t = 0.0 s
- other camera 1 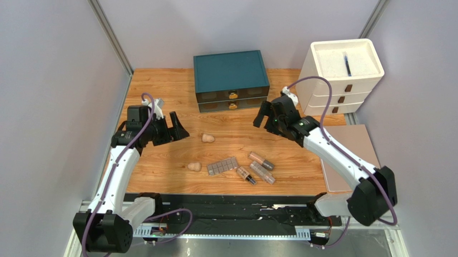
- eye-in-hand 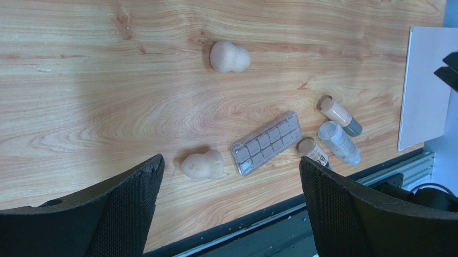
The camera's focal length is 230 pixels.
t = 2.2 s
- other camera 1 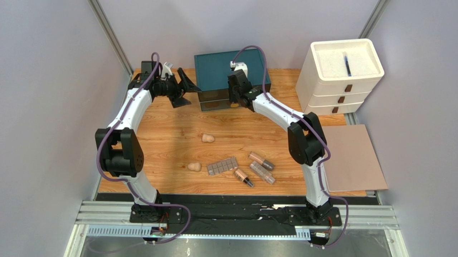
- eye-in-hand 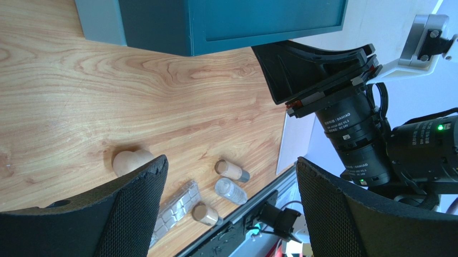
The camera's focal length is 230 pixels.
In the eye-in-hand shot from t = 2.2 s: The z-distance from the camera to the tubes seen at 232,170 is forty-nine centimetres.
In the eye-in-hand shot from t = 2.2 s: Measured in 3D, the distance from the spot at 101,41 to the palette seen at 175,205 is twenty-nine centimetres.
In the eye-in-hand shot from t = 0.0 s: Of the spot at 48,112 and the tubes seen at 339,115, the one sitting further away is the tubes seen at 339,115.
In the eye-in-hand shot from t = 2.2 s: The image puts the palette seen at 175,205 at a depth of forty-one centimetres.
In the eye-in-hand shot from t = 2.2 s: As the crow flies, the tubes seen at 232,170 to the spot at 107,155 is twenty-six centimetres.
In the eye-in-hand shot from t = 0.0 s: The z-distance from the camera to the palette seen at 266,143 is thirty-six centimetres.
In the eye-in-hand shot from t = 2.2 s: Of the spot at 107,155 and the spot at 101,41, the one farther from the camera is the spot at 107,155.
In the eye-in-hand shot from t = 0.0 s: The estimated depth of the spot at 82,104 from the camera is twenty-four centimetres.
